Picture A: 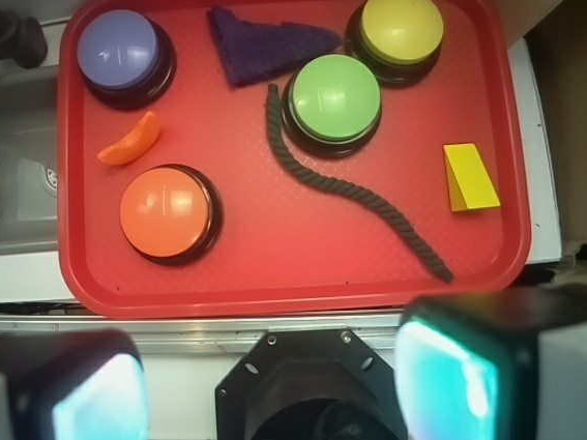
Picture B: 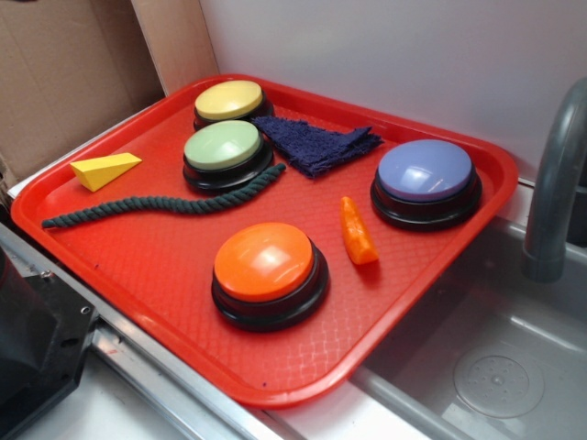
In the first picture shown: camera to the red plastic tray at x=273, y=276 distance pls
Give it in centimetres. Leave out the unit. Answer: 30.6
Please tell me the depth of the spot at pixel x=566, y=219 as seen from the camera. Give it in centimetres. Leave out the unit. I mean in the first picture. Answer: 32.6
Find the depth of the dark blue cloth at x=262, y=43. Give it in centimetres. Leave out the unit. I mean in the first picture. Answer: 30.8
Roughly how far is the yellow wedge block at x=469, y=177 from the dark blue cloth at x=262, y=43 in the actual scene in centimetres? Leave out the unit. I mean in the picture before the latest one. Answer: 22.1
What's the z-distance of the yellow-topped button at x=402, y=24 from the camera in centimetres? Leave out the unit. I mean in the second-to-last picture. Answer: 28.5
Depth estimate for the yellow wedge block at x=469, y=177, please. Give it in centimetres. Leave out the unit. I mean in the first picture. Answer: 30.4
